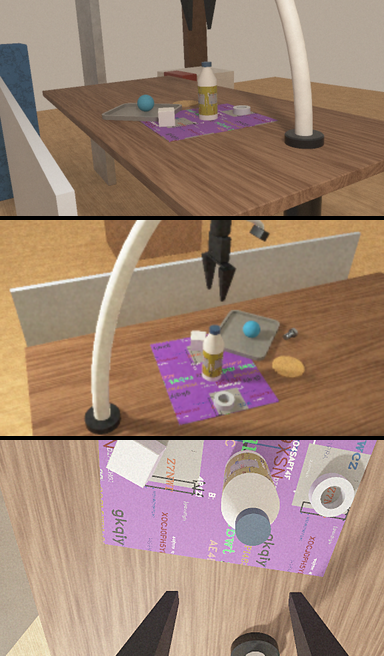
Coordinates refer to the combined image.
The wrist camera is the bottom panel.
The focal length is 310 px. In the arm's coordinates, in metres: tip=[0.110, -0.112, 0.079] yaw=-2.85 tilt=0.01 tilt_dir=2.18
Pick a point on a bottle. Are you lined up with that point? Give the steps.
Bottle: at (249, 497)
Going straight down, the gripper lands at: (234, 512)
Error right in the image ~ 0.013 m
Error up in the image ~ 0.013 m
Image right, in the arm's axes = (cos(yaw), sin(yaw)) = (cos(-2.85), sin(-2.85)) = (-0.958, -0.287)
Image up, in the arm's axes = (-sin(yaw), cos(yaw)) = (0.287, -0.958)
Move = error right * image right + error up * image up = 0.013 * (-0.958, -0.287) + 0.013 * (0.287, -0.958) = (-0.009, -0.016) m
Target = tip + move = (0.110, -0.112) + (-0.009, -0.016) = (0.101, -0.128) m
Length of the move = sqrt((-0.009)**2 + (-0.016)**2) = 0.018 m
Lined up (within 0.02 m)? 0.018 < 0.02, so yes
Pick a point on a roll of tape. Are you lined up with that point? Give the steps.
Roll of tape: at (339, 503)
Going straight down, the gripper lands at: (234, 512)
Error right in the image ~ 0.142 m
Error up in the image ~ -0.043 m (measured parallel to the ground, though from here the point appears above the landing spot)
Image right, in the arm's axes = (cos(yaw), sin(yaw)) = (cos(-2.85), sin(-2.85)) = (-0.958, -0.287)
Image up, in the arm's axes = (-sin(yaw), cos(yaw)) = (0.287, -0.958)
Move = error right * image right + error up * image up = 0.142 * (-0.958, -0.287) + (-0.043) * (0.287, -0.958) = (-0.148, 0.000) m
Target = tip + move = (0.110, -0.112) + (-0.148, 0.000) = (-0.038, -0.112) m
Length of the move = sqrt((-0.148)**2 + 0.000**2) = 0.148 m
Lined up (within 0.02 m)? 0.148 >= 0.02, so no
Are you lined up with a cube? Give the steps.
Cube: at (135, 455)
Going straight down, the gripper lands at: (234, 512)
Error right in the image ~ -0.112 m
Error up in the image ~ 0.025 m
Image right, in the arm's axes = (cos(yaw), sin(yaw)) = (cos(-2.85), sin(-2.85)) = (-0.958, -0.287)
Image up, in the arm's axes = (-sin(yaw), cos(yaw)) = (0.287, -0.958)
Move = error right * image right + error up * image up = -0.112 * (-0.958, -0.287) + 0.025 * (0.287, -0.958) = (0.114, 0.008) m
Target = tip + move = (0.110, -0.112) + (0.114, 0.008) = (0.224, -0.104) m
Length of the move = sqrt(0.114**2 + 0.008**2) = 0.114 m
Lined up (within 0.02 m)? 0.114 >= 0.02, so no
